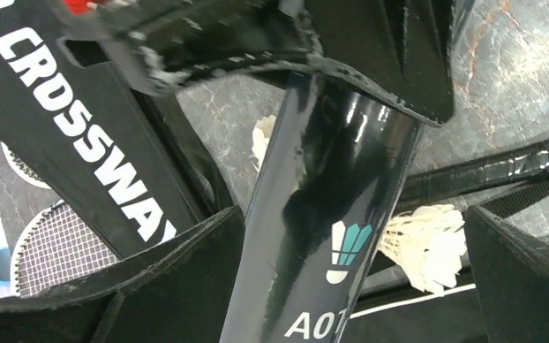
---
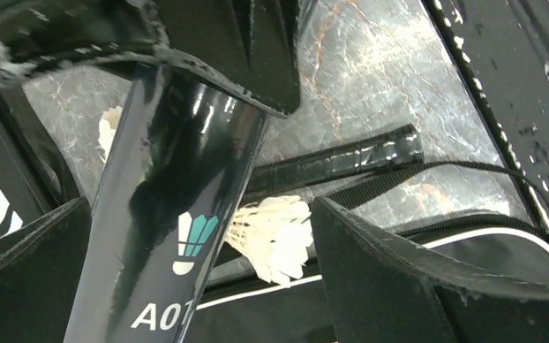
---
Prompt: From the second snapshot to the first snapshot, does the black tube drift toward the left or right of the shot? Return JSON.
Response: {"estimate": "right"}

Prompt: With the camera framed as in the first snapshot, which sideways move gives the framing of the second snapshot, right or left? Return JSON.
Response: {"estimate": "right"}

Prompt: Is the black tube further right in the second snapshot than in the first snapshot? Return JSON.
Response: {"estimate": "no"}

